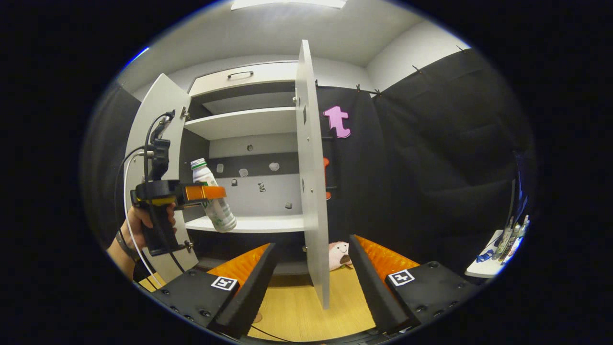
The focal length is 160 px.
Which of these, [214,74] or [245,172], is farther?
[245,172]

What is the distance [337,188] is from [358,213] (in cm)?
26.3

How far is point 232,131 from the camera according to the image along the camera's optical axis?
642 mm

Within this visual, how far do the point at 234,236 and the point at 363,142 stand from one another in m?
1.11

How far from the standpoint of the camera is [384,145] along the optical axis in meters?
1.05

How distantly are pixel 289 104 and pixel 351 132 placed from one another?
1.721 feet

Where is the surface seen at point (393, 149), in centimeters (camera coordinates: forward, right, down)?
(100.5, 65.5, -22.6)

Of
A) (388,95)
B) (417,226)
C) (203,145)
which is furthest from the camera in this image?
(388,95)

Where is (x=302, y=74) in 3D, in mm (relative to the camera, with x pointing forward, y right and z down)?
(284, -11, -271)

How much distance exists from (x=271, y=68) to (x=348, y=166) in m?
0.81

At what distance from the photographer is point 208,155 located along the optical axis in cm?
71.5

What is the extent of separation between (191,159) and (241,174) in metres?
0.28

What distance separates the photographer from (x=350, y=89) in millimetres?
1103

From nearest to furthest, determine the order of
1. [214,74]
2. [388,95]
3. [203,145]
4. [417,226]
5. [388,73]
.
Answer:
1. [214,74]
2. [203,145]
3. [417,226]
4. [388,95]
5. [388,73]

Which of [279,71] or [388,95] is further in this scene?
[388,95]

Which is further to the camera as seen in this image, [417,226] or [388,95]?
[388,95]

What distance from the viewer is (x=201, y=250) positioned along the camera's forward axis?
0.50 m

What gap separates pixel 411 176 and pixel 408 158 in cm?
14.4

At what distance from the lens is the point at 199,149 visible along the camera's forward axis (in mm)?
613

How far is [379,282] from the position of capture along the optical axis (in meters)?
0.06

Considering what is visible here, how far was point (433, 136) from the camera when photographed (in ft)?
2.28

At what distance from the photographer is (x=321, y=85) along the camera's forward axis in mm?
1118

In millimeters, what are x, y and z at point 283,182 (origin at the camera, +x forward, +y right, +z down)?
(773, -119, 35)
